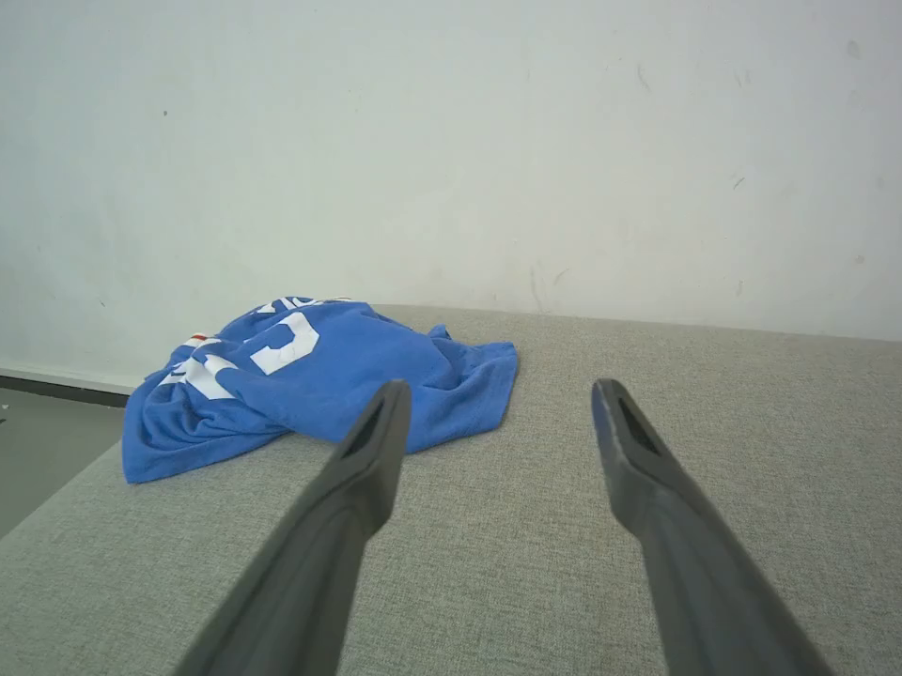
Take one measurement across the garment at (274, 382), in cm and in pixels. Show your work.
Real span ≈ 29.1 cm
Opposite edges: (129, 399), (516, 356)
Apparent span = √((516 − 129)² + (399 − 356)²) = 389 px
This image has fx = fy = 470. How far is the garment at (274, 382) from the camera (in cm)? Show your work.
Distance = focal length × real span / apparent span = 470 × 29.1 / 389 = 35.2 cm
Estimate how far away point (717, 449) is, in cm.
29.6
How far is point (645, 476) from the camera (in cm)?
7.4
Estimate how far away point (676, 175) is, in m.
0.542
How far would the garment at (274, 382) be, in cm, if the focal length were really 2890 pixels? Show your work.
Distance = focal length × real span / apparent span = 2890 × 29.1 / 389 = 216.2 cm
